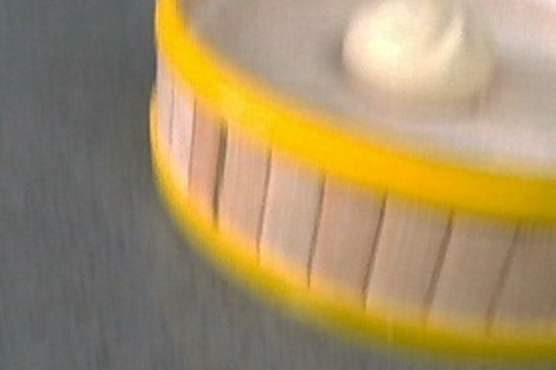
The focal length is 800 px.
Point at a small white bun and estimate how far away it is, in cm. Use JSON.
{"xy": [415, 45], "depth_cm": 28.5}
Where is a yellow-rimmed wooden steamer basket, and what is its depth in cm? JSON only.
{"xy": [419, 239], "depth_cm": 21.2}
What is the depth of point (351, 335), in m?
0.238
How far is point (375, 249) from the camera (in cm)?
21.8
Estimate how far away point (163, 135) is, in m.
0.278
